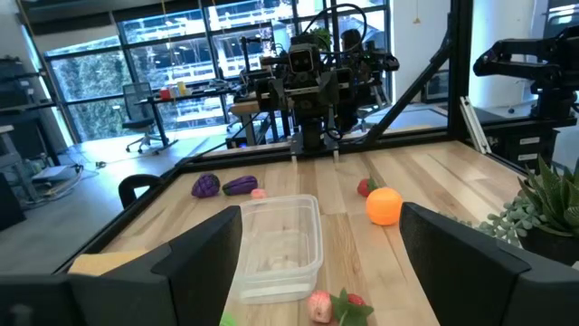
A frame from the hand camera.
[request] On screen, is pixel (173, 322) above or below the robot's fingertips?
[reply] Below
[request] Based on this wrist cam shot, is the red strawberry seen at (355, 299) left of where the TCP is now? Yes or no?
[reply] No
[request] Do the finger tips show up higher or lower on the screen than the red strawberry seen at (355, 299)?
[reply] Higher
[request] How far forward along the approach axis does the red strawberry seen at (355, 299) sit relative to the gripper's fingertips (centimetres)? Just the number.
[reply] 13.0
